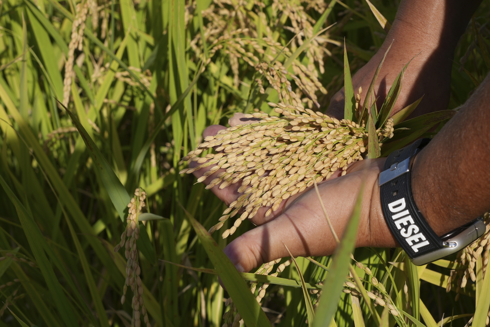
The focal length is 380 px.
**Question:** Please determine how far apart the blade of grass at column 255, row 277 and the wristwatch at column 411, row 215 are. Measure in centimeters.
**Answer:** Just about 12.1 centimeters.

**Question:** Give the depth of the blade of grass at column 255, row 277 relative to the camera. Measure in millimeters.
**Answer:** I'd estimate 262 millimeters.

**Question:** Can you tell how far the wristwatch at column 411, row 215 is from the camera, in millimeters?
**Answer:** It's 274 millimeters away.

